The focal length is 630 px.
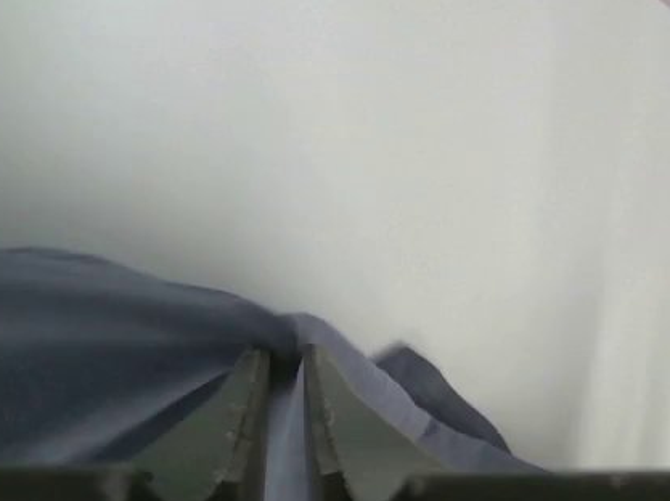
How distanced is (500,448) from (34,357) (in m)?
0.355

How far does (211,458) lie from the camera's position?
8.0cm

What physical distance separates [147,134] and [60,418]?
149 mm

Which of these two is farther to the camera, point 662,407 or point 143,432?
point 662,407

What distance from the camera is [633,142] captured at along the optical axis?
598 millimetres

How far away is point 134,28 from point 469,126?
248 mm

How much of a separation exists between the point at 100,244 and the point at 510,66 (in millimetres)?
337

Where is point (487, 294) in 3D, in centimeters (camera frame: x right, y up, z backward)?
(11.3, -3.2, -48.2)

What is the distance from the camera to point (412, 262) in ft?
1.426

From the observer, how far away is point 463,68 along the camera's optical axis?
463 millimetres

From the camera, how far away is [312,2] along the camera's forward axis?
1.261 ft

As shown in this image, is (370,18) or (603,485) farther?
(370,18)

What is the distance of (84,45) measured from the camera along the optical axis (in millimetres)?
307

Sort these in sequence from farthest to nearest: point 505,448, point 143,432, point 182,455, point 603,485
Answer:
point 505,448
point 143,432
point 182,455
point 603,485

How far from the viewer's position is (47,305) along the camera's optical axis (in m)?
0.271

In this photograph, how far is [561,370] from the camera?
1.775 ft

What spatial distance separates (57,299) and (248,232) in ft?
0.389

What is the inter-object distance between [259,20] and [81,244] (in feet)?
0.536

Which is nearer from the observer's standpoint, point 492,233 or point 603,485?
point 603,485

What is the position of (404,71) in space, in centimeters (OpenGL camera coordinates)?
(4.4, 12.0, -42.9)

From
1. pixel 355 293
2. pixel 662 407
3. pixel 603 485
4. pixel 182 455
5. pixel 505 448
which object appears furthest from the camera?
pixel 662 407

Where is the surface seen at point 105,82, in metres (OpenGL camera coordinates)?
(-0.116, 0.085, -0.313)

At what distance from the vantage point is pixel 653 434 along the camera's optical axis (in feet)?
2.100
